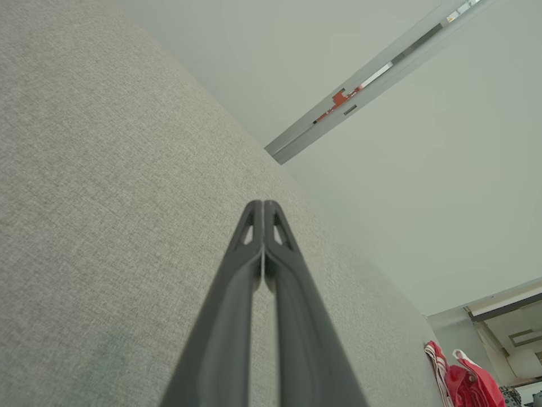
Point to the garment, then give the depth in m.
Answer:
[463, 381], 0.470 m

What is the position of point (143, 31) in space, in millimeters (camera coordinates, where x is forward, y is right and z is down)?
(353, -174, -236)

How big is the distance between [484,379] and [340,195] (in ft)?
1.735

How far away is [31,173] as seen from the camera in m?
0.151

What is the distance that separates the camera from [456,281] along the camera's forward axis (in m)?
1.058

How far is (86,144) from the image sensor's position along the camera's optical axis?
0.188 metres

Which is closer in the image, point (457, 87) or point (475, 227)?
point (457, 87)

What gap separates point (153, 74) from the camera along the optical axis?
12.03 inches

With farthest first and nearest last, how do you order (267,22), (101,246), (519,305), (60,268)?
(519,305), (267,22), (101,246), (60,268)

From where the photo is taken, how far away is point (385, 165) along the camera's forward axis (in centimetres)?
79.4

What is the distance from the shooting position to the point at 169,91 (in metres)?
0.309

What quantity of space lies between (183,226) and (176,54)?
1.973 ft

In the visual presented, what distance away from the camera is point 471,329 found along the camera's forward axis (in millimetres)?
3453

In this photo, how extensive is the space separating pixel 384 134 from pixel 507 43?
30.8cm

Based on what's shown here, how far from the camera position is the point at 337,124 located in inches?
28.81

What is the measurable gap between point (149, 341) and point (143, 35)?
37.1cm

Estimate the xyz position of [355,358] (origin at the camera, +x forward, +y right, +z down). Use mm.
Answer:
(313, 94, 171)

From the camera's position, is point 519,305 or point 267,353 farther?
point 519,305
